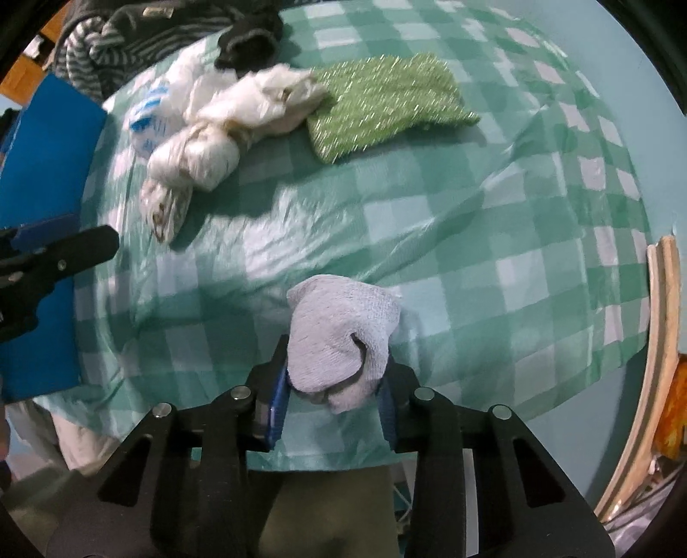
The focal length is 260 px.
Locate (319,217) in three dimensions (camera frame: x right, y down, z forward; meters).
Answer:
(-0.007, -0.033, 0.141)

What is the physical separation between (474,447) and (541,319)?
10.1cm

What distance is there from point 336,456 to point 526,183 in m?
0.200

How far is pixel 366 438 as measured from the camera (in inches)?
5.09

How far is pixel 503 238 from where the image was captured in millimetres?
127

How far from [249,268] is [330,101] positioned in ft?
0.363

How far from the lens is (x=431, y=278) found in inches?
5.20

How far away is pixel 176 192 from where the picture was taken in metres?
0.130

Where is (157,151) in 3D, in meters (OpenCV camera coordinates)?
(-0.098, -0.071, 0.112)

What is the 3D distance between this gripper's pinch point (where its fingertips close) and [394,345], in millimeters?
31

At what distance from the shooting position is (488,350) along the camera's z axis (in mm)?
125

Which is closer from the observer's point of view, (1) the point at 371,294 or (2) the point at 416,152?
(1) the point at 371,294

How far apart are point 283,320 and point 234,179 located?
0.092 meters

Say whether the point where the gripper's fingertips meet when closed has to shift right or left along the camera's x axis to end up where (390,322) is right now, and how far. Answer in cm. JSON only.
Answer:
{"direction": "right", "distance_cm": 2.2}

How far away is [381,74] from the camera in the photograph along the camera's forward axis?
0.131 m

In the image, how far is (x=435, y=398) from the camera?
74 millimetres

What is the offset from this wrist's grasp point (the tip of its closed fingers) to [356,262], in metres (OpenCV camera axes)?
(0.011, -0.045, 0.008)

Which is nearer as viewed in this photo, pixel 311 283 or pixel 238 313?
pixel 311 283

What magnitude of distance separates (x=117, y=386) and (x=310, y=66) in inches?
11.66

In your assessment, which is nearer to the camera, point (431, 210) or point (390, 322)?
point (390, 322)

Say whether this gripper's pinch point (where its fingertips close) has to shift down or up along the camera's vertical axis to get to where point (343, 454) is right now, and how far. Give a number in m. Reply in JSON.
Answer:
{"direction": "down", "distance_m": 0.066}

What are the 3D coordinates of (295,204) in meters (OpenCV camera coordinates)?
(-0.021, -0.041, 0.144)

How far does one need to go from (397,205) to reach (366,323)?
3.01 inches

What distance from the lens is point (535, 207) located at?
12.3 cm

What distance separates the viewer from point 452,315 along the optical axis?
0.424 ft
